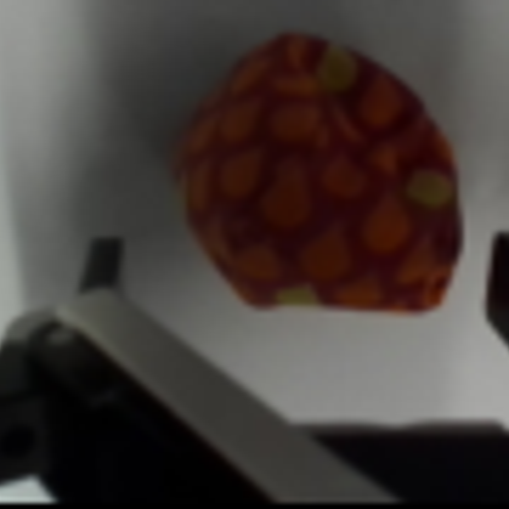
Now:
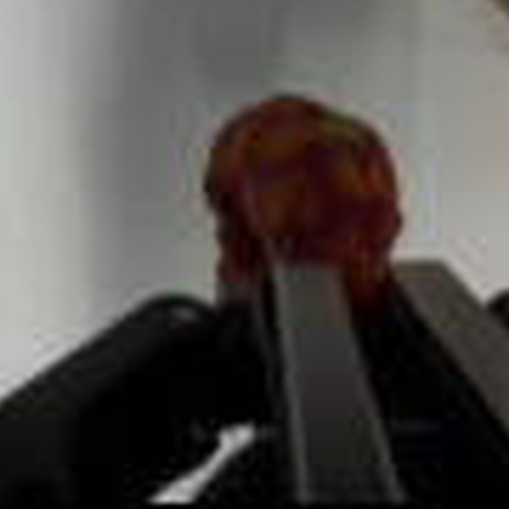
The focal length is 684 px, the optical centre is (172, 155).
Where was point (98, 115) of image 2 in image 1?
[87, 105]
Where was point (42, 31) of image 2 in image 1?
out of view
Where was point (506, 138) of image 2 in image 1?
out of view
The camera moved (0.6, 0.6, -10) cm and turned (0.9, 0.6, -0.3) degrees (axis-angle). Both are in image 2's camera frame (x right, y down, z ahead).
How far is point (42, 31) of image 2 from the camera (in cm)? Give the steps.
In image 1: out of view, so can't triangulate
Depth by eye ≈ 28.9 cm
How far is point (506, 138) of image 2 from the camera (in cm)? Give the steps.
In image 1: out of view, so can't triangulate
Depth by eye ≈ 30.2 cm
